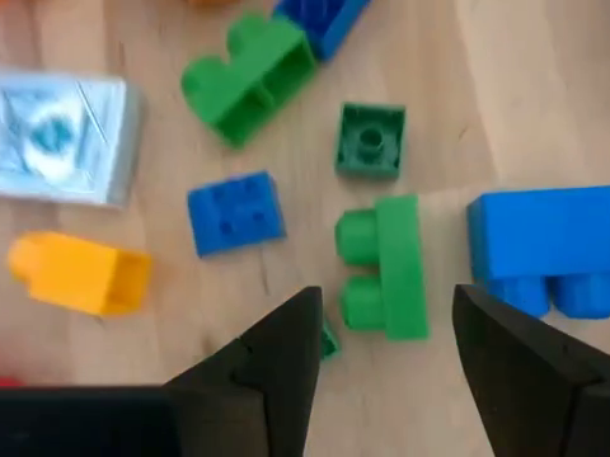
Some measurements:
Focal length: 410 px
Since the small blue brick at <233, 211> won't move, the bigger blue brick at <554, 249> must go to the left in the image to meet it.
the on-screen vertical direction for getting the small green square brick at <370, 137> to the small blue brick at <233, 211> is down
Measured against the small green square brick at <370, 137>, the bigger blue brick at <554, 249> falls to the right in the image.
